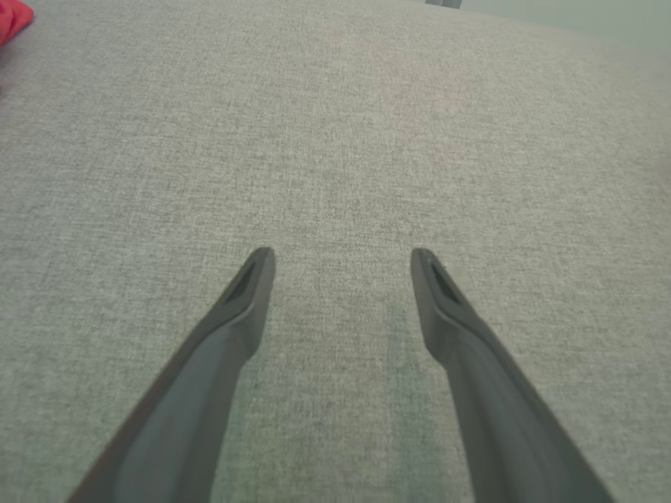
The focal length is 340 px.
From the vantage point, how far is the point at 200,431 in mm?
64

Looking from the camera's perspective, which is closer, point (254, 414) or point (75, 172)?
point (254, 414)

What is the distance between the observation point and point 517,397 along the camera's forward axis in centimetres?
6.5

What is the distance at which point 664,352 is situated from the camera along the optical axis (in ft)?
0.404

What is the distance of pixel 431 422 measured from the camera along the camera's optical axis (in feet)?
0.340

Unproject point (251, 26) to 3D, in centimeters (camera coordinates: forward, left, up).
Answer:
(21.9, 5.5, 14.8)

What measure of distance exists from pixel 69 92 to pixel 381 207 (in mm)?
159

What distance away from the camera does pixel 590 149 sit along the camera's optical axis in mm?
182

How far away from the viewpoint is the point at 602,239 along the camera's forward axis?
0.147m

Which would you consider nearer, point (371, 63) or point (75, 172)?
point (75, 172)

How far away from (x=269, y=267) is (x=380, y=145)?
9.1cm

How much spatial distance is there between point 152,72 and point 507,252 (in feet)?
0.634

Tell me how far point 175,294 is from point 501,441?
9.8 cm

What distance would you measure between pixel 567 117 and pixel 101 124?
247 mm

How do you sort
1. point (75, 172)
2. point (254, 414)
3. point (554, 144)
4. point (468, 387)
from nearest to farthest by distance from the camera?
point (468, 387), point (254, 414), point (75, 172), point (554, 144)

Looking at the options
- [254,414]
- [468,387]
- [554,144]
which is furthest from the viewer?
[554,144]

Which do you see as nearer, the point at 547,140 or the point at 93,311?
the point at 93,311

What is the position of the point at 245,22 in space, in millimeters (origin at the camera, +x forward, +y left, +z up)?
(222, 60, 153)

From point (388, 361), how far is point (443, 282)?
0.034 m

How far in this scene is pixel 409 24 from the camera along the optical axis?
0.833ft

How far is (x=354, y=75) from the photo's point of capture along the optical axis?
19.6 centimetres

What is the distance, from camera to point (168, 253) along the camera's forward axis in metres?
0.118

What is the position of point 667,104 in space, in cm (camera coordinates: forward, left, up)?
(23.4, -23.7, 10.5)
